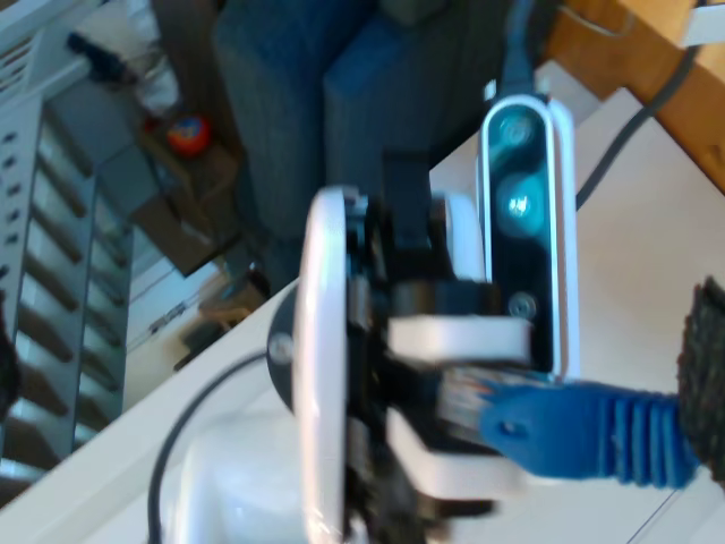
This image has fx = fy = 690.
What's the camera's distance to pixel (82, 41)? I need it in meters. Round it. Reply in plain English. -> Measured from the camera, pixel (82, 41) is 3.0 m away.
Along the viewing direction, how far away is pixel (218, 169)? I need it in meters. Round it. Reply in plain English. -> In camera coordinates, pixel (218, 169) has a depth of 3.4 m.
Judging by depth only, is pixel (605, 306) nearer to the viewer than pixel (27, 128)? Answer yes or no. -> yes
Is the distance from the camera to pixel (6, 271) greater than the distance to pixel (61, 523)? Answer yes or no. -> yes
How far do you reckon pixel (218, 169) is from pixel (82, 41)? I need it in meters. Round it. Reply in plain English. -> The real-world distance between pixel (218, 169) and pixel (82, 41) is approximately 0.8 m.
Less than 1 m from the camera: is that where pixel (43, 498) is? Answer yes or no. -> no
